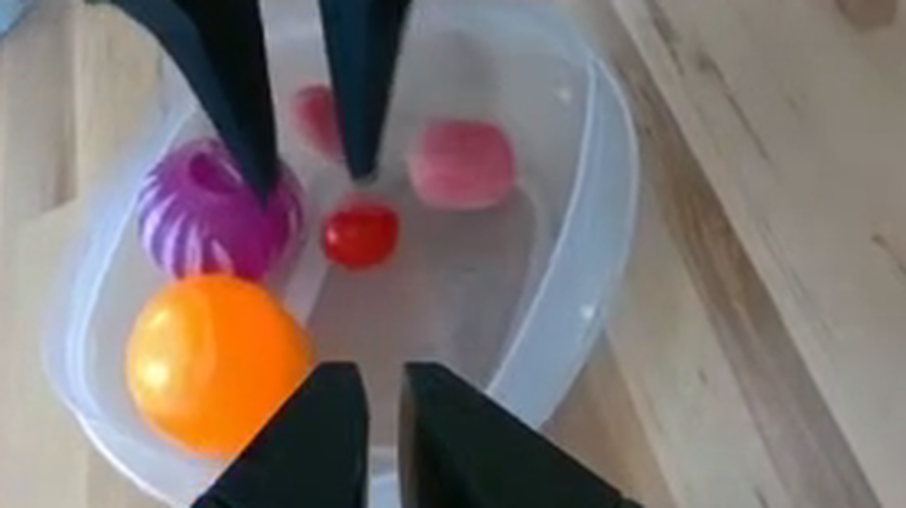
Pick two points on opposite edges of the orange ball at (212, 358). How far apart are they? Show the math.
True size ≈ 5.1 cm
Edges: (149, 422), (273, 298)
Apparent size = √((273 - 149)² + (422 - 298)²) = 175 px
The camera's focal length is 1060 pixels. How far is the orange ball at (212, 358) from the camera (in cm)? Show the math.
Depth = focal length × true size / apparent size = 1060 × 5.1 / 175 = 30.9 cm
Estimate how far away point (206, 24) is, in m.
0.299
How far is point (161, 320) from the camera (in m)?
0.310
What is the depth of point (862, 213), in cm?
27.5
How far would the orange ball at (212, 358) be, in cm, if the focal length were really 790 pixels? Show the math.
Depth = focal length × true size / apparent size = 790 × 5.1 / 175 = 23.0 cm
